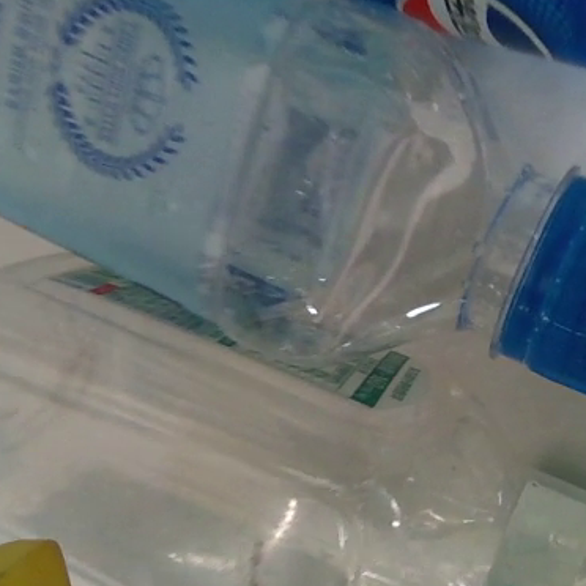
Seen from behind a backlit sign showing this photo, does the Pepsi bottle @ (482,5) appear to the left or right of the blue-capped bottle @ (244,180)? Left.
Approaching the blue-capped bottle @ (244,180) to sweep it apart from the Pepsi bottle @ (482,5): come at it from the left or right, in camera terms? Right.
